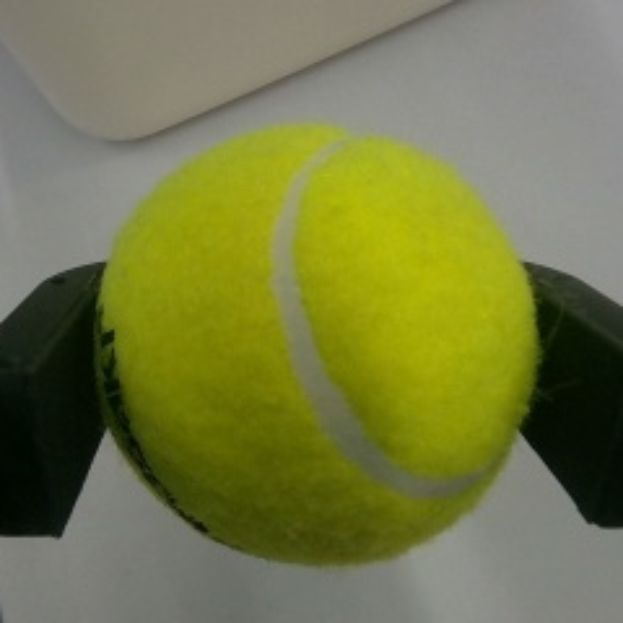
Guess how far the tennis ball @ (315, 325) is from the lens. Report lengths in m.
0.065 metres.
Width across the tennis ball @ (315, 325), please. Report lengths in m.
0.062 metres.
